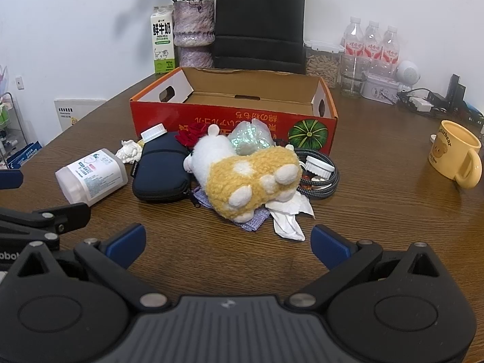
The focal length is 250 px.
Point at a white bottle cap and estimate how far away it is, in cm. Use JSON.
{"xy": [155, 131], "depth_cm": 36.9}
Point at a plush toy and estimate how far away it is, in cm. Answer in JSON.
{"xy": [237, 185], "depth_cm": 23.7}
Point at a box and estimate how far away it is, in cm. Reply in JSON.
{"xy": [161, 18], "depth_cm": 69.1}
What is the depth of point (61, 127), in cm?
124.4
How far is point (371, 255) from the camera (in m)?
0.075
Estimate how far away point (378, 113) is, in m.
0.544
